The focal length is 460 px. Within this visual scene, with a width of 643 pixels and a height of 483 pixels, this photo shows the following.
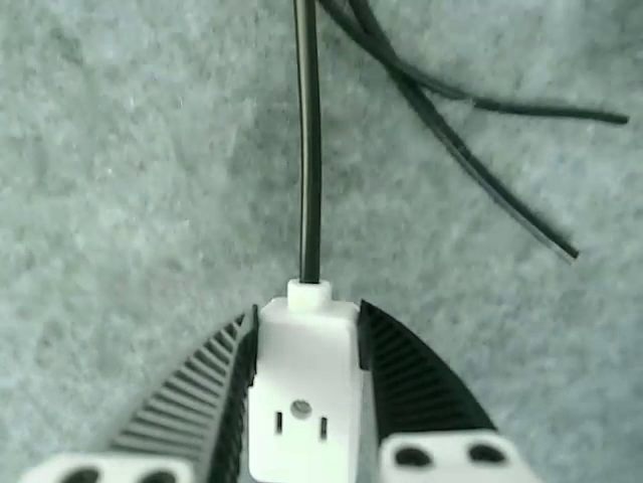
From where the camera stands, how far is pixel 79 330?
0.474 feet

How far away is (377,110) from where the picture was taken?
0.128 m

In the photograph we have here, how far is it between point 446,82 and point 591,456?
0.143 m

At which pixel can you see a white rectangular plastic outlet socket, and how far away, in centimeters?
[301, 387], 11.7 centimeters

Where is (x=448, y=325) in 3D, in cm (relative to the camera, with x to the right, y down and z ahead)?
(4.4, 2.9, 14.8)

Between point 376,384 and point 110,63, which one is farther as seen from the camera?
point 110,63

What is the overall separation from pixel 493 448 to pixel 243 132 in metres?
0.098

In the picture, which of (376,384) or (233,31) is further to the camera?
(233,31)

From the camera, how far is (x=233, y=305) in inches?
5.65

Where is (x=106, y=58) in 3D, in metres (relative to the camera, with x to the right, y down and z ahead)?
(-0.056, -0.049, 0.126)

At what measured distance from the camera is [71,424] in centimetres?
15.1

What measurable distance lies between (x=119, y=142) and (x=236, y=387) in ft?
0.267

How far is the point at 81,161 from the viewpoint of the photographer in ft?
0.440

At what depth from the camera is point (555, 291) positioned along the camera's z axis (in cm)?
14.6

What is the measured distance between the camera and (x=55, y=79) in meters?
0.128

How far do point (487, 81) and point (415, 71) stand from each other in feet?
0.067

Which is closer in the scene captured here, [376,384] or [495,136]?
[376,384]

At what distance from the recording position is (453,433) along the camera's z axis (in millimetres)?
77
